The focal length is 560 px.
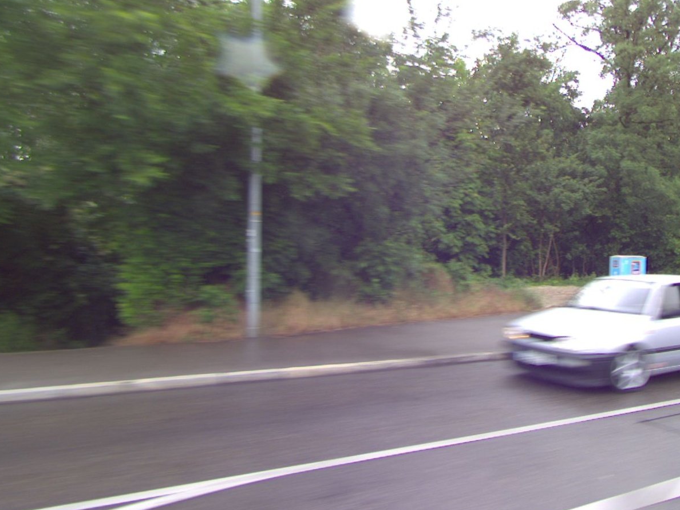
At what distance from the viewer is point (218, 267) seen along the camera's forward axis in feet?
36.9

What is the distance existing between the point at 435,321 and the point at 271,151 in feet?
14.7

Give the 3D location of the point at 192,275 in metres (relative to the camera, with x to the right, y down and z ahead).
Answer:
(-2.54, 0.35, 10.35)

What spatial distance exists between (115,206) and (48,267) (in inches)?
148

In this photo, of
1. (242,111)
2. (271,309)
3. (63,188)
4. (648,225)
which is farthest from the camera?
(648,225)

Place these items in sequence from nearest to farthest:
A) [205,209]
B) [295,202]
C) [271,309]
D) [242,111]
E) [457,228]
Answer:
1. [242,111]
2. [205,209]
3. [271,309]
4. [295,202]
5. [457,228]

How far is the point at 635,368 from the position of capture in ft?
21.7

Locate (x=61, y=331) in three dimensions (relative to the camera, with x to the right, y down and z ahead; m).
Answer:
(-6.07, 1.62, 13.45)

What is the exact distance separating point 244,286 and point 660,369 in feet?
23.0

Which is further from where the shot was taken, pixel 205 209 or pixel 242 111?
pixel 205 209

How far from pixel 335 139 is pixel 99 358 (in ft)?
16.7

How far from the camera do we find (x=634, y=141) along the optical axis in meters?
24.4

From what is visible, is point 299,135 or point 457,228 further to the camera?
point 457,228

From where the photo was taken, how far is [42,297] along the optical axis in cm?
1329

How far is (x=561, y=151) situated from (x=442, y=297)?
14.1 metres

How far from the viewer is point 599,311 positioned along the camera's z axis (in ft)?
23.4

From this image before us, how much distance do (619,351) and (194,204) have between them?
7.18 meters

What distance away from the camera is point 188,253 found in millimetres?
10367

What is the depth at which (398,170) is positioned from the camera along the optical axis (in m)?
11.7

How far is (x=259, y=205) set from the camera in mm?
11138

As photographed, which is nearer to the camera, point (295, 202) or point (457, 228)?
point (295, 202)

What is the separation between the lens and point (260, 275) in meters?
10.9

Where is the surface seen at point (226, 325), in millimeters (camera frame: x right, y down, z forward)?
(-1926, 1187, 10135)
